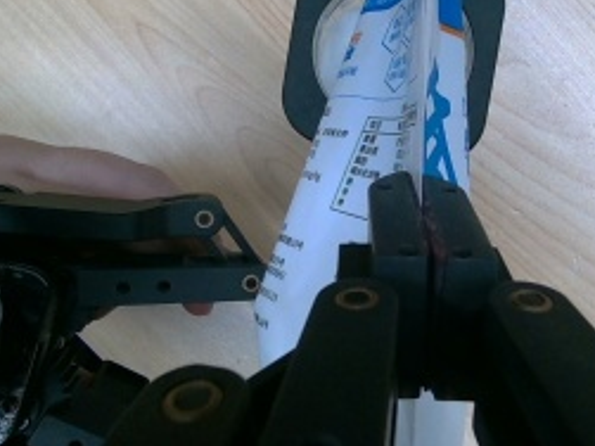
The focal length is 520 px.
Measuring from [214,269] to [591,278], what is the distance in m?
0.201

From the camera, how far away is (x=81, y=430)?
14.9 centimetres

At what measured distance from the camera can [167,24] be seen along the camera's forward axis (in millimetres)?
272

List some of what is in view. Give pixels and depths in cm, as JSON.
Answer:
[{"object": "white printed pouch", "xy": [389, 93], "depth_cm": 14.5}, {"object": "black-framed round dish", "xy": [306, 46], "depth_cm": 18.1}]

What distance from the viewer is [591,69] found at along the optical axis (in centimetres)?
24.0

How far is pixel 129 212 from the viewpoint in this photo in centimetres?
14.2

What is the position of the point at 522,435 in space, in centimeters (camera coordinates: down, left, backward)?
(2.7, -2.8, -6.3)

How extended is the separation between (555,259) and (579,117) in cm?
7.4

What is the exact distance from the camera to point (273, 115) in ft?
0.877

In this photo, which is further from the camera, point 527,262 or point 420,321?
point 527,262

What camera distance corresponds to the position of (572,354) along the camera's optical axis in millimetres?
59

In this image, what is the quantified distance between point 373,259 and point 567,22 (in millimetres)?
229

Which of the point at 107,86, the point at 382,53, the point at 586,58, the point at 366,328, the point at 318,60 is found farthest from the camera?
the point at 107,86

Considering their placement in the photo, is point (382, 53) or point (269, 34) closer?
point (382, 53)

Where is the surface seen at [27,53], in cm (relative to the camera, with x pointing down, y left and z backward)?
(-8.9, 14.0, -28.6)

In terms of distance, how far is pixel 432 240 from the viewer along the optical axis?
0.274 feet

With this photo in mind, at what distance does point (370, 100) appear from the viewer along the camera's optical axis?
14.6 cm

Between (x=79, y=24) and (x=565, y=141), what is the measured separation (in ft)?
0.846
